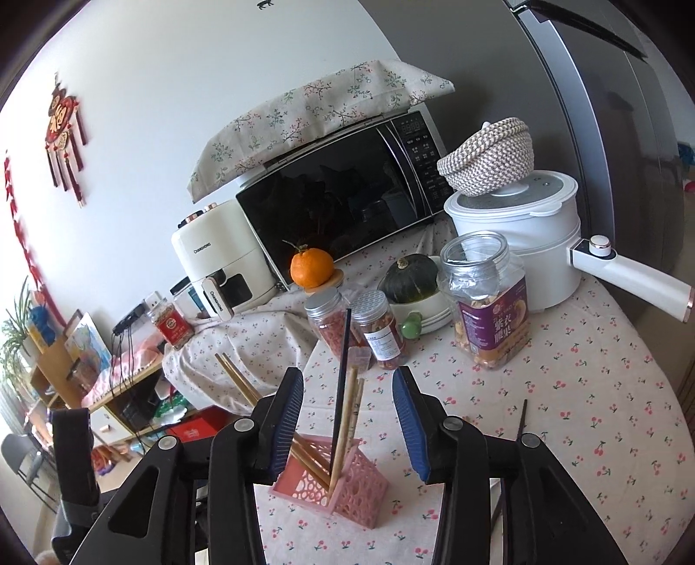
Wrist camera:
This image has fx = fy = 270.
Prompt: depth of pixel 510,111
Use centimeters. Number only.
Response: 38.8

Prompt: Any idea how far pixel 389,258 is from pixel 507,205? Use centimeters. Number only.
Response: 35.7

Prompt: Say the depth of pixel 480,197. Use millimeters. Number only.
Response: 363

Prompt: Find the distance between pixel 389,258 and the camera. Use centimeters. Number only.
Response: 63.9

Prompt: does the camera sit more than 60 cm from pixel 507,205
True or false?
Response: false

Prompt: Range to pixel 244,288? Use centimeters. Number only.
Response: 64.9

